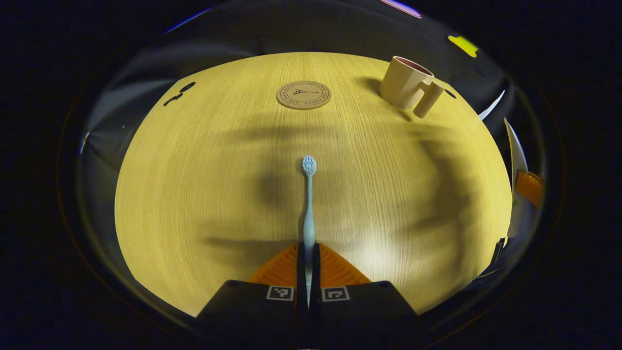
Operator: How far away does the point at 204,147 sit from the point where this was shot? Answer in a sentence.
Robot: From the viewpoint of this photo, the point at 204,147 is 17.9 centimetres away.
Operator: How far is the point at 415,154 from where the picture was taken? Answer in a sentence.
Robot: Relative to the camera, the point at 415,154 sits at a depth of 18.6 centimetres.
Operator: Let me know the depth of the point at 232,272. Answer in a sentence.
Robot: The distance between the lens and the point at 232,272 is 12.4 centimetres.
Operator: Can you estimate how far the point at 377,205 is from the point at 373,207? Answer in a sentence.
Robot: The direct distance between the point at 373,207 and the point at 377,205 works out to 0.6 centimetres.
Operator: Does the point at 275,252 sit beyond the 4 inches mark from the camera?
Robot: yes
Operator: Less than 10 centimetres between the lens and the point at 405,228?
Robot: no
